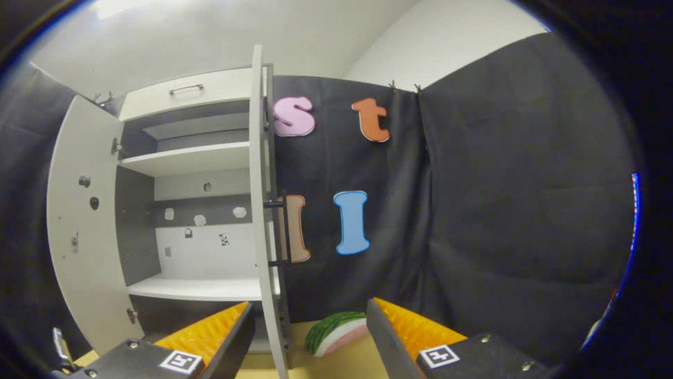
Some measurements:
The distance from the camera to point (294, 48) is 1928 millimeters.
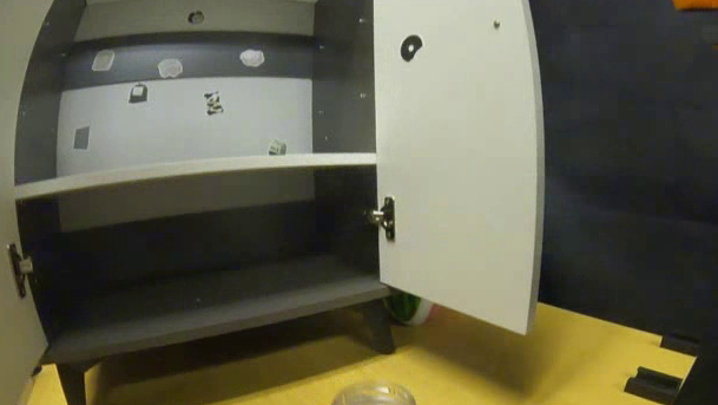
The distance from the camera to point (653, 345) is 426 millimeters.
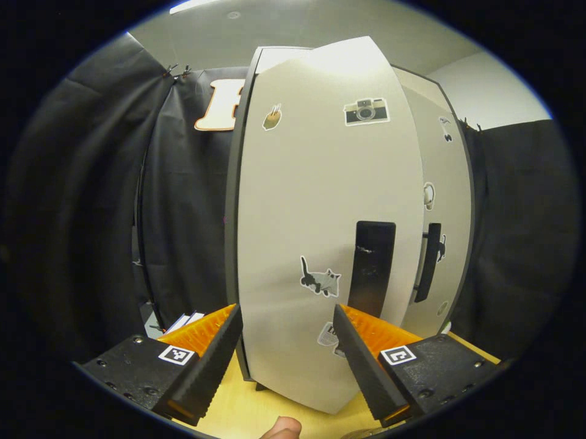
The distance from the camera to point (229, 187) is 285 millimeters.
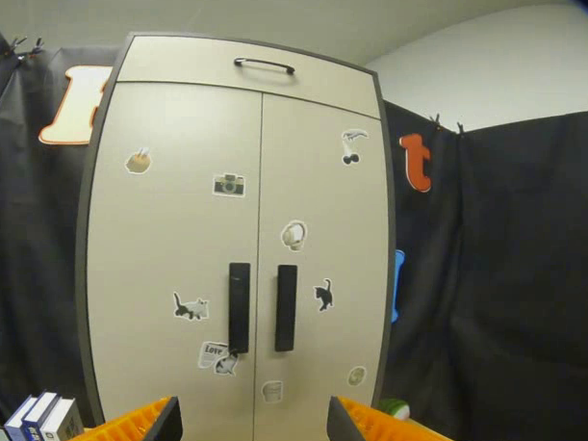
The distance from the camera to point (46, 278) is 545 millimeters.
